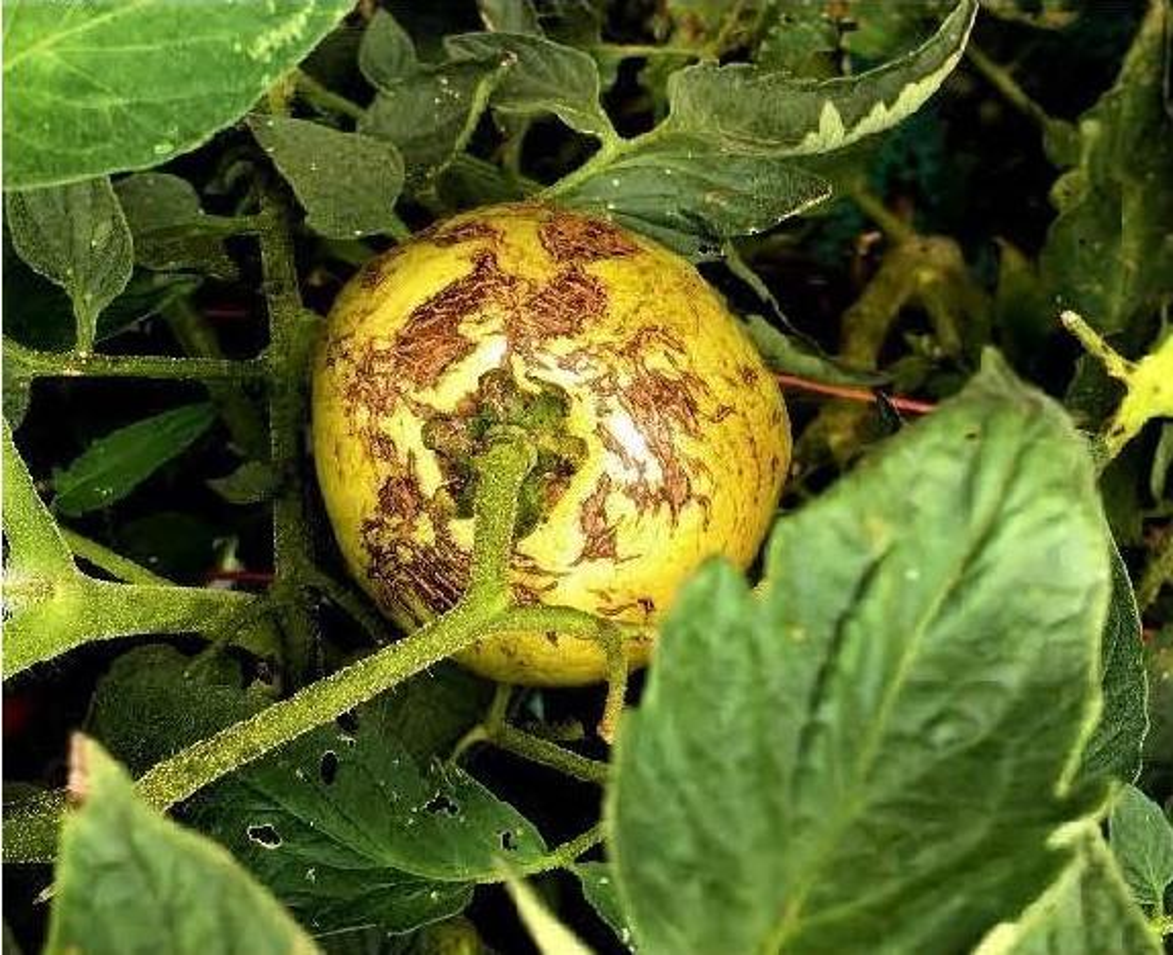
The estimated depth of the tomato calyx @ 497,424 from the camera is 43 centimetres.
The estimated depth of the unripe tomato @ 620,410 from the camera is 43 centimetres.
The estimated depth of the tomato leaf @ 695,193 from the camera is 47 centimetres.
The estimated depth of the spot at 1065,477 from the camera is 33 centimetres.
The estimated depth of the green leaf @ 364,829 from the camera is 43 centimetres.
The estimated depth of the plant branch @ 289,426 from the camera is 48 centimetres.
